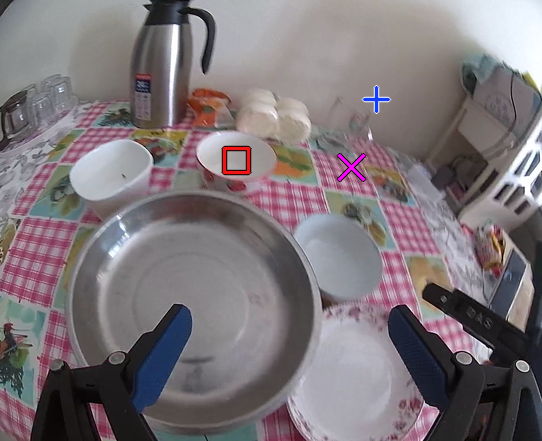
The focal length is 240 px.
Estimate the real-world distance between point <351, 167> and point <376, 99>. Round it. About 10 inches apart.
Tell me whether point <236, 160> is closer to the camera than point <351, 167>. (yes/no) yes
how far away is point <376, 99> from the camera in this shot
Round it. 22 inches, roughly.
